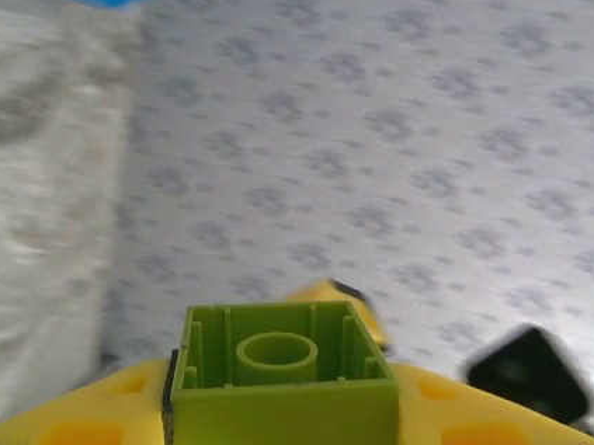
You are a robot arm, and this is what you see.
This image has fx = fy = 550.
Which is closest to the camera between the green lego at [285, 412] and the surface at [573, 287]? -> The green lego at [285, 412]
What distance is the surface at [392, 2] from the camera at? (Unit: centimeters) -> 62.1 centimeters
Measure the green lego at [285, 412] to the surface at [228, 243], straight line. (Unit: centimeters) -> 63.1 centimeters
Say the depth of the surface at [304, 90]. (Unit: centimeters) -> 65.3 centimeters
